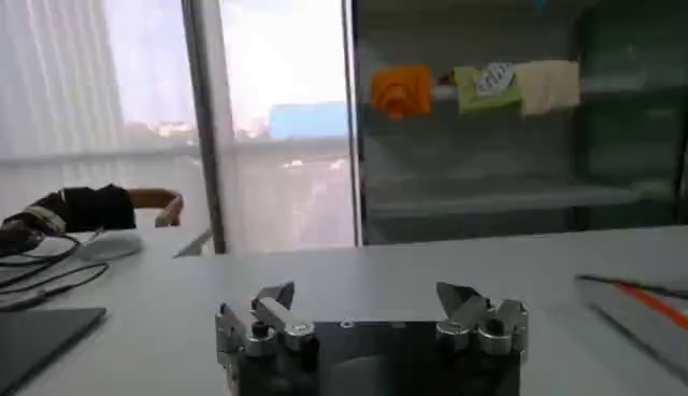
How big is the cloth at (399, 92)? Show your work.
Real size ≈ 17.9 cm
Edges: (371, 92), (430, 92)
Size in the image = 430 - 371 = 59 px
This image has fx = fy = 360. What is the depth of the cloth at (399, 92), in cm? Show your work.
Depth = focal length × real size / size in the image = 360 × 17.9 / 59 = 109.2 cm
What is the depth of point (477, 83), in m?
1.076
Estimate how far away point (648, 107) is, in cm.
111.9
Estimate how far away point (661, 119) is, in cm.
107.9
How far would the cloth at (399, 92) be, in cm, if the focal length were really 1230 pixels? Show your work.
Depth = focal length × real size / size in the image = 1230 × 17.9 / 59 = 373.2 cm
